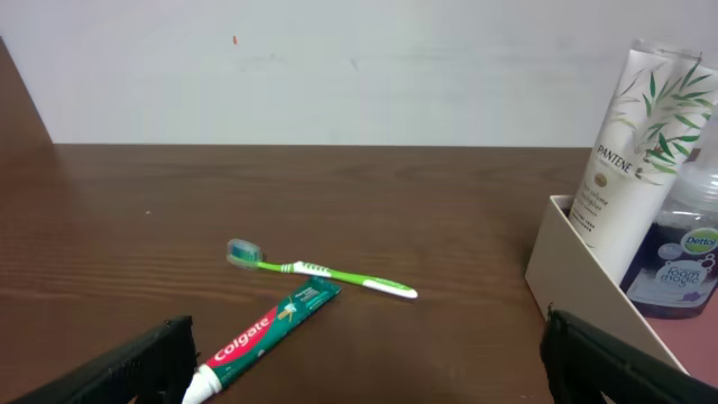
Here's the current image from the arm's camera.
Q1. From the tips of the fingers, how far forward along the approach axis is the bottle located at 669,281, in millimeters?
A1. Still 157 mm.

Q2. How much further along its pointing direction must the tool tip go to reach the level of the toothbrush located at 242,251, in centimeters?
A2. The toothbrush located at 242,251 is 22.8 cm ahead.

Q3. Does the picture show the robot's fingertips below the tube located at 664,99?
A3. Yes.

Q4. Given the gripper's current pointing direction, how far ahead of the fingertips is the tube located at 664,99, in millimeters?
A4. 143 mm along the approach axis.

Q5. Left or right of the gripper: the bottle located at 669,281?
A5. Right, as far as I can tell.

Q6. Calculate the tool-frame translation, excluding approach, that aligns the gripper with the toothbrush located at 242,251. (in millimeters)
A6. Move the gripper 116 mm left and 128 mm down.

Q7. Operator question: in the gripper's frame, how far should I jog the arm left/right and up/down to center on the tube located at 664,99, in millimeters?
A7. The in-plane displacement from the gripper axis to the tube located at 664,99 amounts to 175 mm right and 34 mm up.

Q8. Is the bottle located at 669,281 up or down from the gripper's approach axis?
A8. To aim directly at the bottle located at 669,281, the end effector must shift, in its own frame, down.

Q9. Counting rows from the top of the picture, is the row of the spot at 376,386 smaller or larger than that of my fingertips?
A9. The row number is larger for the spot at 376,386.

